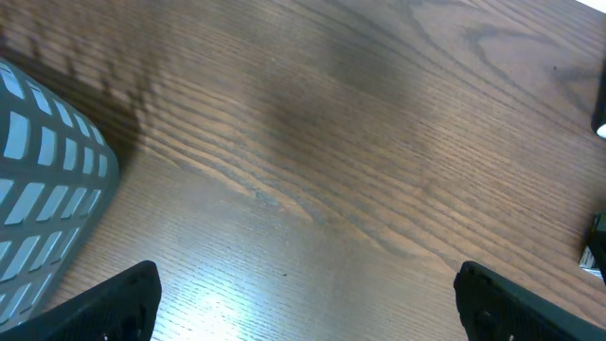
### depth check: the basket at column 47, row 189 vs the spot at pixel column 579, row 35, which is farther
The spot at pixel column 579, row 35 is more distant.

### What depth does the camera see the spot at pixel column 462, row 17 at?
13 inches, roughly.

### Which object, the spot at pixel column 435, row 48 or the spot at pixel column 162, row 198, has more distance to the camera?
The spot at pixel column 435, row 48 sits farther back.

